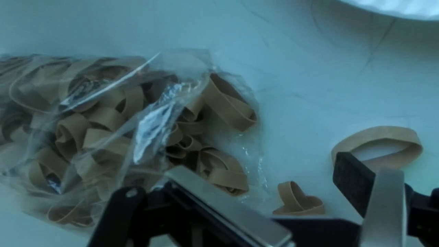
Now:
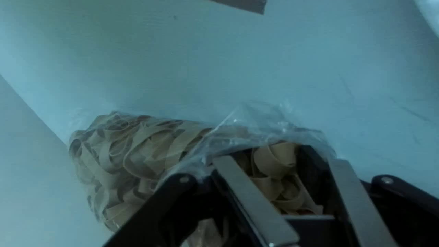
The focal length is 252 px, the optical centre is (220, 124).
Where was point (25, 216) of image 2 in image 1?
out of view
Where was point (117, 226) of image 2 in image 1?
[3, 165]
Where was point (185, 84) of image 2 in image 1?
[80, 15]
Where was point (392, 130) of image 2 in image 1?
[256, 39]
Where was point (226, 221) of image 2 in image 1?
on the gripper
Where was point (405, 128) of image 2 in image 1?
[264, 36]
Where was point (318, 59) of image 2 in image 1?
out of view
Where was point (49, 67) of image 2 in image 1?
out of view
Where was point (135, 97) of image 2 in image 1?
[29, 40]
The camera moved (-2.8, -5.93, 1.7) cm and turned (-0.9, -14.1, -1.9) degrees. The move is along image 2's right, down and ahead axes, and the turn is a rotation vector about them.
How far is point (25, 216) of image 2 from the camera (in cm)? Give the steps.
Same point in image 1: out of view, so can't triangulate
Estimated depth ≈ 49.5 cm
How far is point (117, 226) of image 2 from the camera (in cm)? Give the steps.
Same point in image 1: (3, 165)
Lens distortion: small
With the camera's turn undone = (3, 165) rotated by (0.9, 14.1, 1.9) degrees = (93, 150)
Shift in y = 150 − 226 = -76 px
Pixels from centre = 150 − 124 = 26 px
Depth = (focal length × move down − pixels from centre × move ahead) ÷ shift = (252 × (-5.93) − 26 × 1.7) ÷ (-76) = (-1494.36 − 44.2) ÷ (-76) = -1538.56 ÷ (-76) = 20.2 cm
